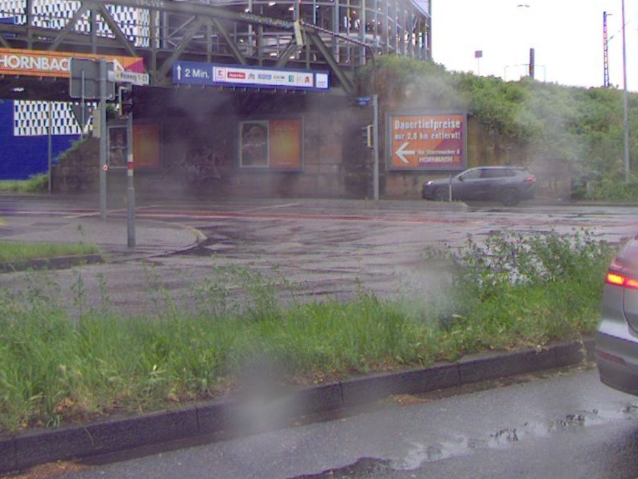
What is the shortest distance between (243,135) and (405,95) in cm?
885

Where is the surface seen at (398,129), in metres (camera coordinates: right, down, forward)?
(3.86, -5.30, 41.75)

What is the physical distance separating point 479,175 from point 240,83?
11732 mm

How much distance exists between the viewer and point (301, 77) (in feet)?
133

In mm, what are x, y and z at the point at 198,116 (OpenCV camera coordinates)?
(-6731, -6581, 44916)

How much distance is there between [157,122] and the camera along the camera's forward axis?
45.4 m

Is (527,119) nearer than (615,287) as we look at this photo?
No

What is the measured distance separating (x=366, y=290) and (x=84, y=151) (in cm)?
4257

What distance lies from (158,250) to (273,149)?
29.4 m

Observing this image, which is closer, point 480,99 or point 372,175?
point 372,175

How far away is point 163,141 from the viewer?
45707 mm

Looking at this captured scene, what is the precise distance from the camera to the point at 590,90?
52.2 meters

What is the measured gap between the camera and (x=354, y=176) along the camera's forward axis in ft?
140

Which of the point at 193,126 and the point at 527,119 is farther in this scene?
the point at 193,126

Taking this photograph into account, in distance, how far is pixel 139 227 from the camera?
62.0ft

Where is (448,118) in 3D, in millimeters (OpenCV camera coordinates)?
(6181, -5756, 41015)

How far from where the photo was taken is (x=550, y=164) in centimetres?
4012

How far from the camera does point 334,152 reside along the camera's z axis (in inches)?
1695

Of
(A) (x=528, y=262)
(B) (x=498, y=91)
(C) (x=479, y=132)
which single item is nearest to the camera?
(A) (x=528, y=262)

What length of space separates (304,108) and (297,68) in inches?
124

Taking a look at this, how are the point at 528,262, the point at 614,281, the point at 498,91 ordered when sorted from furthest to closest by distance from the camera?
the point at 498,91 > the point at 528,262 > the point at 614,281

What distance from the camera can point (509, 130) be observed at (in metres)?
40.6

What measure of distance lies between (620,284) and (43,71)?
3168 cm
